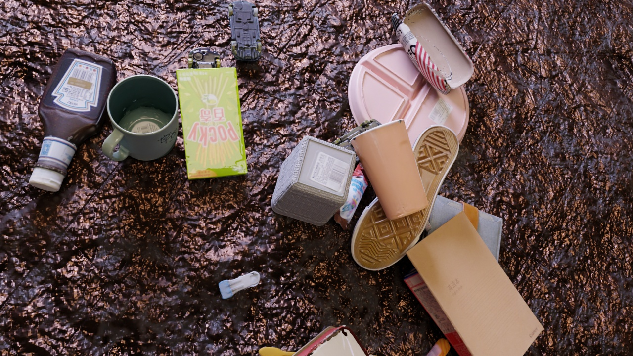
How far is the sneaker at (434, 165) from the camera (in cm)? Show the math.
Edges: (456, 138), (359, 266)
True size across the view: about 24.4 cm
Size in the image = sqrt((456 - 359)^2 + (266 - 138)^2) = 161 px
Focal length: about 450 px
Distance = focal length * true size / size in the image = 450 * 24.4 / 161 = 68.2 cm
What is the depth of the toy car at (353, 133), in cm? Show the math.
Edges: (374, 119), (348, 149)
True size across the view: about 6.4 cm
Size in the image = sqrt((374 - 348)^2 + (149 - 119)^2) = 40 px
Distance = focal length * true size / size in the image = 450 * 6.4 / 40 = 72.0 cm
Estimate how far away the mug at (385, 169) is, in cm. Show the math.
Edges: (376, 126), (406, 216)
True size across the view: about 12.9 cm
Size in the image = sqrt((406 - 376)^2 + (216 - 126)^2) = 95 px
Distance = focal length * true size / size in the image = 450 * 12.9 / 95 = 61.1 cm
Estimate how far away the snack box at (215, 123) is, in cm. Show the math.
Edges: (206, 68), (218, 177)
True size across the view: about 15.7 cm
Size in the image = sqrt((218 - 206)^2 + (177 - 68)^2) = 110 px
Distance = focal length * true size / size in the image = 450 * 15.7 / 110 = 64.2 cm
